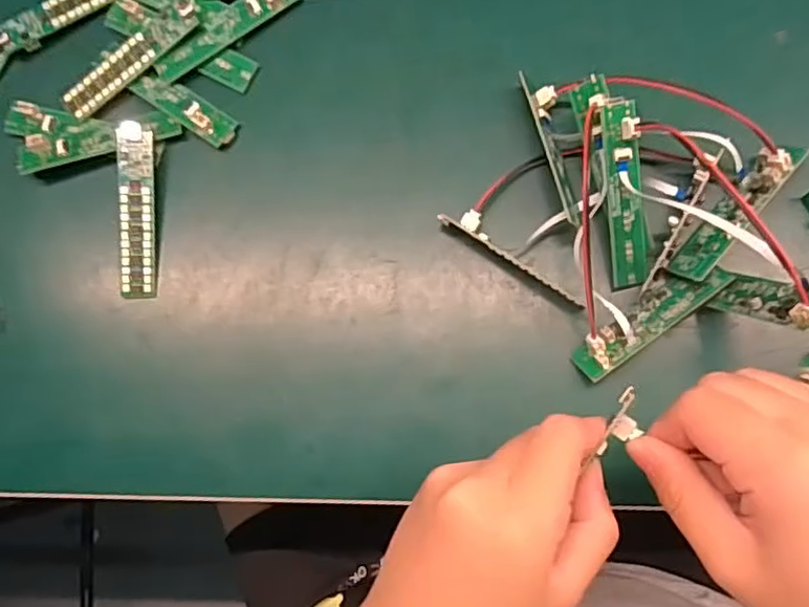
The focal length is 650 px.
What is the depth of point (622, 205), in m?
0.30
